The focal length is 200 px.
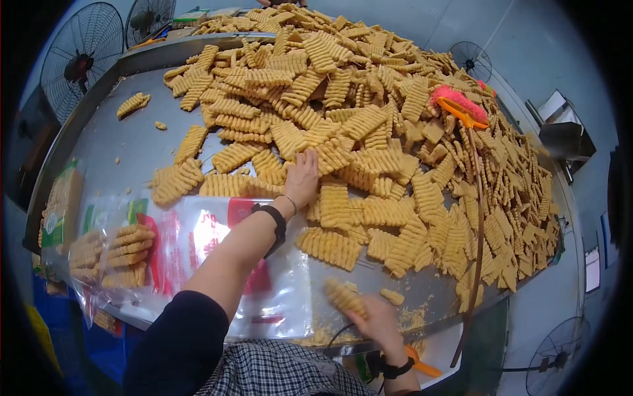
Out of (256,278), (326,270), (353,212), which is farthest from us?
(353,212)

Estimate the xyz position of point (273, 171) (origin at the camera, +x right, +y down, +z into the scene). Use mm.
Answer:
(-112, -68, 534)

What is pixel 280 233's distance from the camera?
368 mm

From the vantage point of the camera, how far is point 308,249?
0.481 meters

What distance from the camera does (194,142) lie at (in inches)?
21.19

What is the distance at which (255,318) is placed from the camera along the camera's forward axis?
0.396 m

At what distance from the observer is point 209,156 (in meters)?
0.550

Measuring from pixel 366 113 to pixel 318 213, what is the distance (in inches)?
15.24

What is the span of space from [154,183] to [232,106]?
13.43 inches

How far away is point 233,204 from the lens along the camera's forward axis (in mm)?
467

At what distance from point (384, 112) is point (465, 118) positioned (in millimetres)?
364

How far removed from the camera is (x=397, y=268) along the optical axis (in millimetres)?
479

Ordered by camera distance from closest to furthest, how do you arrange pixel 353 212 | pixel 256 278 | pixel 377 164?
pixel 256 278 < pixel 353 212 < pixel 377 164

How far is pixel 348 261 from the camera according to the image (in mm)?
486

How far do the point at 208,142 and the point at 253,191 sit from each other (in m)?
0.285

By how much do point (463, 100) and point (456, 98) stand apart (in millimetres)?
43

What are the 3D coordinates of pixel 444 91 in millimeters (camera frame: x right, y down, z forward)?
(509, -417, 597)

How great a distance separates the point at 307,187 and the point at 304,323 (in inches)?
12.49

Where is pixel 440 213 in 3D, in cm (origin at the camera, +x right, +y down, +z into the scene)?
(41.5, 5.4, 57.9)

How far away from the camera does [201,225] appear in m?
0.449

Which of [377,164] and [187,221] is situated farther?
[377,164]

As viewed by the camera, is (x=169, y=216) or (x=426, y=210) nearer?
(x=169, y=216)
